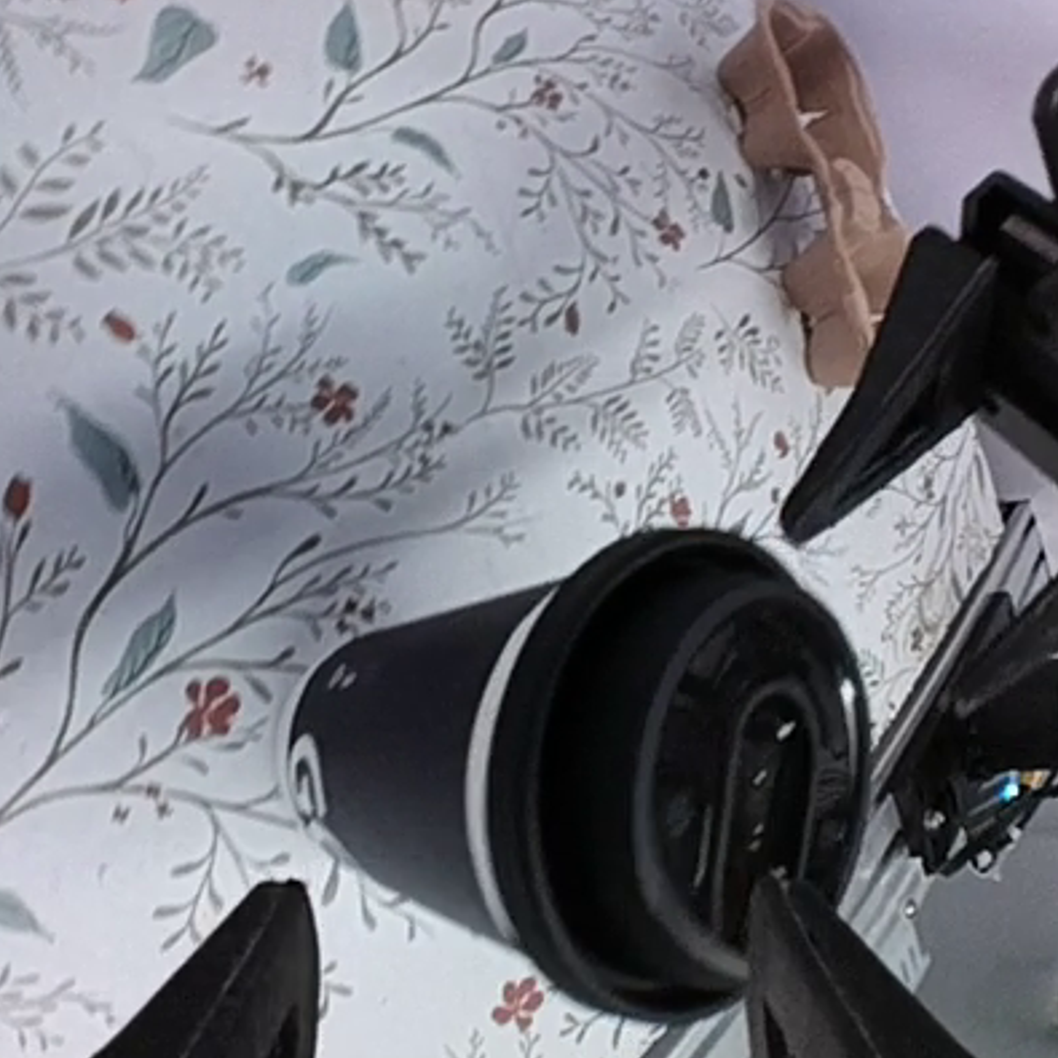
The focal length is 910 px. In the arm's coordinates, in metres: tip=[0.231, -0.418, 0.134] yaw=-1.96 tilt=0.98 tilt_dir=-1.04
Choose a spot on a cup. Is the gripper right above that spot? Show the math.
Cup: pixel (577, 764)
Spot straight below the gripper: (149, 806)
Gap right in the picture ≈ 0.025 m
Gap up in the picture ≈ 0.017 m
Picture right, in the arm's axes = (cos(yaw), sin(yaw)) = (cos(-1.96), sin(-1.96)) = (-0.379, -0.925)
Picture up, in the arm's axes = (-sin(yaw), cos(yaw)) = (0.925, -0.379)
Move = gap right · picture right + gap up · picture up = 0.025 · (-0.379, -0.925) + 0.017 · (0.925, -0.379) = (0.006, -0.030) m
Target = tip + move = (0.231, -0.418) + (0.006, -0.030) = (0.237, -0.448) m
Length of the move = √(0.006² + (-0.030)²) = 0.031 m
Lined up (within 0.02 m)? 0.031 ≥ 0.02, so no
